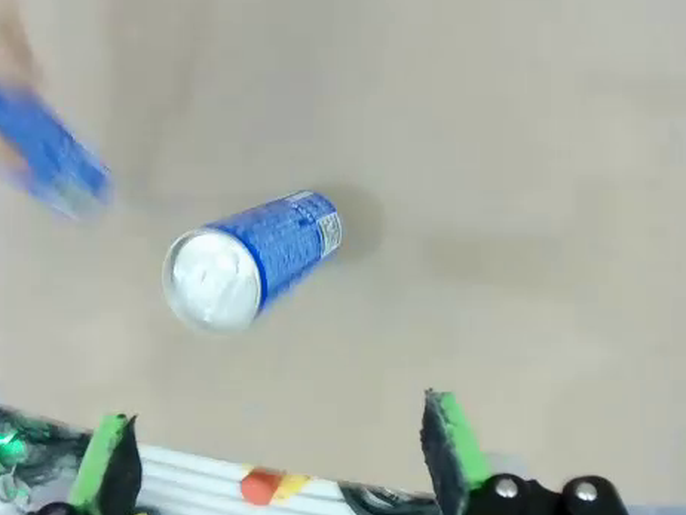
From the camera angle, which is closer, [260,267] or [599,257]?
[260,267]

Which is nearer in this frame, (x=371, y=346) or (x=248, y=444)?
(x=371, y=346)

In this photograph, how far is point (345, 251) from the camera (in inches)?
14.79

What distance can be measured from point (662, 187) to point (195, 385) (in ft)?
1.297

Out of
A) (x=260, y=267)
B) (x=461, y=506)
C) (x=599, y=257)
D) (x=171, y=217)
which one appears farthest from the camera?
(x=171, y=217)

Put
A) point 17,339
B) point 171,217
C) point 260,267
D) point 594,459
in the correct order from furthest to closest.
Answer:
point 17,339 > point 171,217 > point 594,459 > point 260,267

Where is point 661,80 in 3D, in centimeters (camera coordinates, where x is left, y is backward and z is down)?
(-20.0, -28.3, -10.9)

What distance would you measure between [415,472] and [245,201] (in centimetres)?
24.9

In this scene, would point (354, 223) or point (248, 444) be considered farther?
point (248, 444)

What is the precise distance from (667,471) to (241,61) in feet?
1.437

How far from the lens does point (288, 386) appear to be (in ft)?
1.374

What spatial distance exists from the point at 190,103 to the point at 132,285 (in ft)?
0.549

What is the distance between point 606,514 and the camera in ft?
0.294

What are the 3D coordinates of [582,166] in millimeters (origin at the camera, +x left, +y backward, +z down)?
(-151, -313, -57)

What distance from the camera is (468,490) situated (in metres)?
0.104

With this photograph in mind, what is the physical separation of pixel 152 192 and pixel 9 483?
629 millimetres

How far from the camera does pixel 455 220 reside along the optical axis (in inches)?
13.67

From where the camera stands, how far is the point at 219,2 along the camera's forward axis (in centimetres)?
35.0

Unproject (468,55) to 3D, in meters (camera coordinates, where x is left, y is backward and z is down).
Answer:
(-0.080, -0.315, -0.125)

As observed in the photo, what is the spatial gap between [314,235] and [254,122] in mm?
109

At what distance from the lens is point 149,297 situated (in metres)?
0.438

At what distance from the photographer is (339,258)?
1.240ft

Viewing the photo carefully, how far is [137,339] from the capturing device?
454 millimetres
